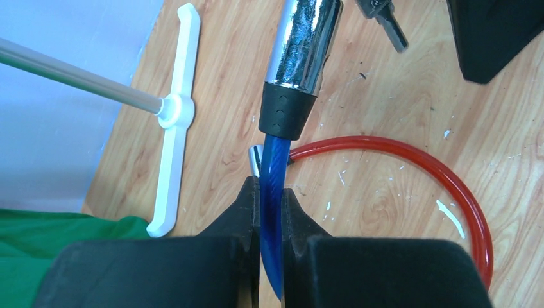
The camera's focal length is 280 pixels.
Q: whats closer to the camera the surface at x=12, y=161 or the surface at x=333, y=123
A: The surface at x=333, y=123.
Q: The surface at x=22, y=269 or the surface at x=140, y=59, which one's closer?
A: The surface at x=22, y=269.
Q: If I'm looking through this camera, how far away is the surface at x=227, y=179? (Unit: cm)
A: 36.4 centimetres.
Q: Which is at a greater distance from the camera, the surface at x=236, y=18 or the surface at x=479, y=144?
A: The surface at x=236, y=18.
